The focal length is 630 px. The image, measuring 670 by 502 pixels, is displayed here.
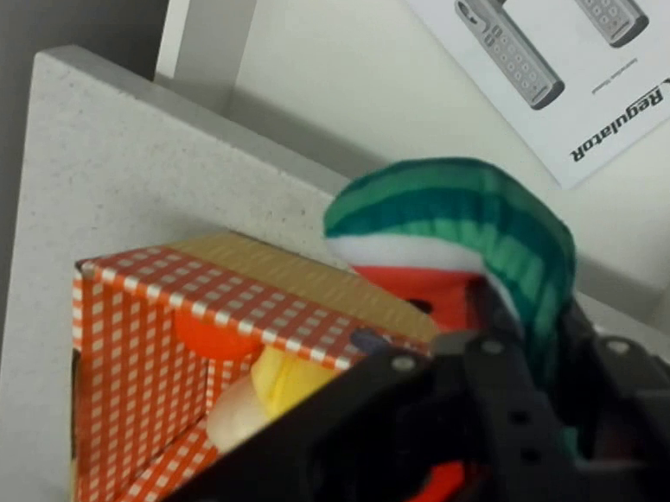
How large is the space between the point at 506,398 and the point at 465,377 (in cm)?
1.9

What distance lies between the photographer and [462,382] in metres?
0.122

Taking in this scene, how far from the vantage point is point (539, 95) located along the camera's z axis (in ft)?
1.397

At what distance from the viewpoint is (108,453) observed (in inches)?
14.24

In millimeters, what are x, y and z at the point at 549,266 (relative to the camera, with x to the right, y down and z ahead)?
(51, 4, 147)

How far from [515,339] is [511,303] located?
1.8cm

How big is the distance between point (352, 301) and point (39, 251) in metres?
0.232

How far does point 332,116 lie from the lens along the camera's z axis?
493 millimetres

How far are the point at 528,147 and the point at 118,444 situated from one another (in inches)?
12.81

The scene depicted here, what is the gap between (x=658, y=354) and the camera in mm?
308

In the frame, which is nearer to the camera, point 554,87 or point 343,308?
point 343,308

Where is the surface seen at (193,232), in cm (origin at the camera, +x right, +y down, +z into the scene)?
(-8.2, -1.1, 38.0)

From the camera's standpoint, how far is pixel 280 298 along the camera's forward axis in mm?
291

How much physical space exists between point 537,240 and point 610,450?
0.175 feet

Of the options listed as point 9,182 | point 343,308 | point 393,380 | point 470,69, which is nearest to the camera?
point 393,380

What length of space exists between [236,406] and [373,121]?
238 millimetres

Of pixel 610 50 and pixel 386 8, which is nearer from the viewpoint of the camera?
pixel 610 50

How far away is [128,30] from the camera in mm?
556

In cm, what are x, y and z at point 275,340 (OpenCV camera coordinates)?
(-2.3, 3.6, 25.7)

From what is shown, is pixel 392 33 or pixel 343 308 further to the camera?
pixel 392 33

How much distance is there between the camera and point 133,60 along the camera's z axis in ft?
1.901

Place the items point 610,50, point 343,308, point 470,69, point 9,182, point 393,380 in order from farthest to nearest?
point 9,182, point 470,69, point 610,50, point 343,308, point 393,380

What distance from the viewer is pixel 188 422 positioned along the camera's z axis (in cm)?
42.5
